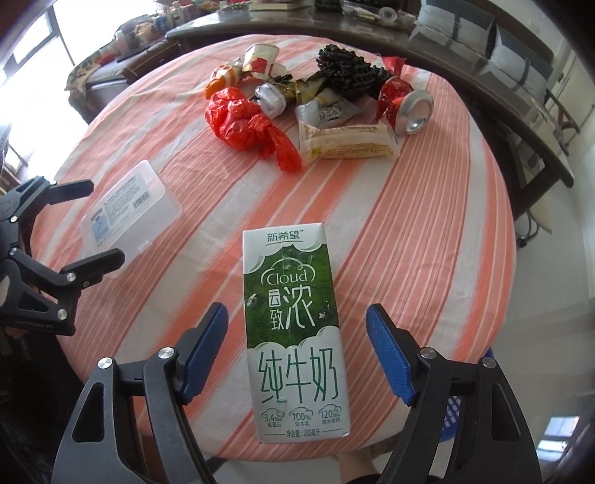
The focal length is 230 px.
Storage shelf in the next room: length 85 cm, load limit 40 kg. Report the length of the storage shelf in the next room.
The storage shelf is 85 cm long.
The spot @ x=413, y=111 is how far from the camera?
Along the camera's viewing axis, the spot @ x=413, y=111 is 17.7 centimetres out.
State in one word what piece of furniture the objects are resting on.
Table
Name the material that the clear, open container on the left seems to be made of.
Clear plastic
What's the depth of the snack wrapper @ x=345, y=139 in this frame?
The photo places the snack wrapper @ x=345, y=139 at a depth of 17.3 centimetres.
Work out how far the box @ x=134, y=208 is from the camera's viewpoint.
From the lens, the box @ x=134, y=208 is about 13.7 centimetres away.
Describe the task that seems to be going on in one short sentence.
Robot grippers seem to be sorting or clearing rubbish from a table.
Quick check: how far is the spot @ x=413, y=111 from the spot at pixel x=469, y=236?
Measured point to point, the spot @ x=413, y=111 and the spot at pixel x=469, y=236 are 13.2 centimetres apart.
